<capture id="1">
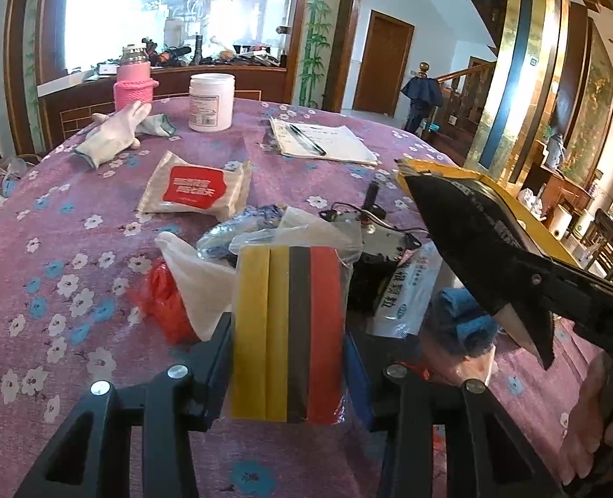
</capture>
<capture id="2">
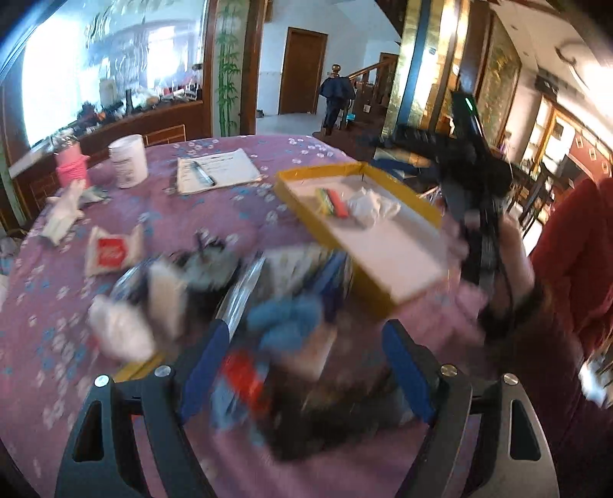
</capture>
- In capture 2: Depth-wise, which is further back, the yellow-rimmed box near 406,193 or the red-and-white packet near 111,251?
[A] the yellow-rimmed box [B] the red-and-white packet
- A
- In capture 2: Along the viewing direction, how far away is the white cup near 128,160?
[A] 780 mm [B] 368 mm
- B
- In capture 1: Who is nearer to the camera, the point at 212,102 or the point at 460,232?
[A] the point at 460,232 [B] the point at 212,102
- A
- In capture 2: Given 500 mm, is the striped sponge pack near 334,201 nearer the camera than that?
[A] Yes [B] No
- A
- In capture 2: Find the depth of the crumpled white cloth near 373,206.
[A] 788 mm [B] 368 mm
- B
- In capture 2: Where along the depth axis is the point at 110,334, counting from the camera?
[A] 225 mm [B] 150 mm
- B
